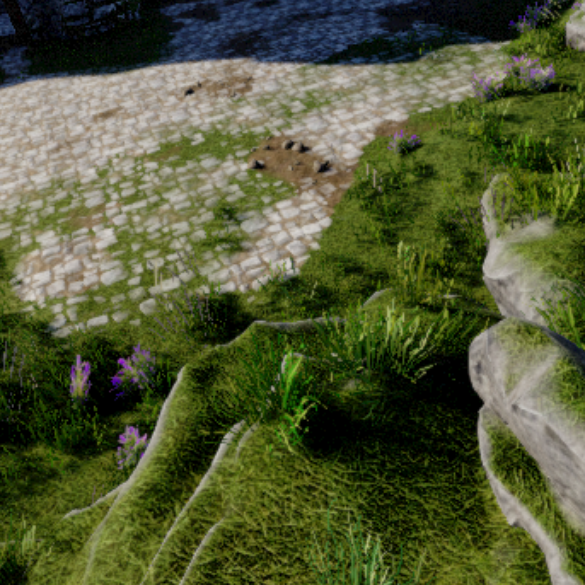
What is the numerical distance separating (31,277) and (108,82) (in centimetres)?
941

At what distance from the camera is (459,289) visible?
8706 millimetres

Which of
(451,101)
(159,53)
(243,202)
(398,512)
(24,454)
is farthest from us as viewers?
(159,53)

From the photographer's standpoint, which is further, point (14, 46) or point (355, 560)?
point (14, 46)

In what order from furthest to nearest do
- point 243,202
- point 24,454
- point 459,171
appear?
point 243,202 > point 459,171 > point 24,454

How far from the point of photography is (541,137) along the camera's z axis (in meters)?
10.5

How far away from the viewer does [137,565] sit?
430 centimetres

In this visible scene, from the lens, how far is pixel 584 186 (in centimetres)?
789

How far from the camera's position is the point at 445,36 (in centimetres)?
1575

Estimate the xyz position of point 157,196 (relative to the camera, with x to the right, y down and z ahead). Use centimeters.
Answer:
(-296, -213, 1152)

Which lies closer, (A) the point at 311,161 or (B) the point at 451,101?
(A) the point at 311,161

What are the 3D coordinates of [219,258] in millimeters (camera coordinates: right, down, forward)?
(-1360, -677, 9857)

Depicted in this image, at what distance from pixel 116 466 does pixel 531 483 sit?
16.3 ft

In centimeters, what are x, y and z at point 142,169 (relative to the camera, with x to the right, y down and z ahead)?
(-359, -296, 1241)

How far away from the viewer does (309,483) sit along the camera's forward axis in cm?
425

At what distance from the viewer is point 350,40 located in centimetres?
1649

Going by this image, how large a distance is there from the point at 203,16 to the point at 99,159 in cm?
1217

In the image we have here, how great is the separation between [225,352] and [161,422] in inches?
41.2

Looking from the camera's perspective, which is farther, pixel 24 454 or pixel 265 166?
pixel 265 166

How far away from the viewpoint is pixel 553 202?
805cm

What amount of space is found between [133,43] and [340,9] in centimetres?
832

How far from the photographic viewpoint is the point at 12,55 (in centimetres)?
2088

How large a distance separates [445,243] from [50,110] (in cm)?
1272
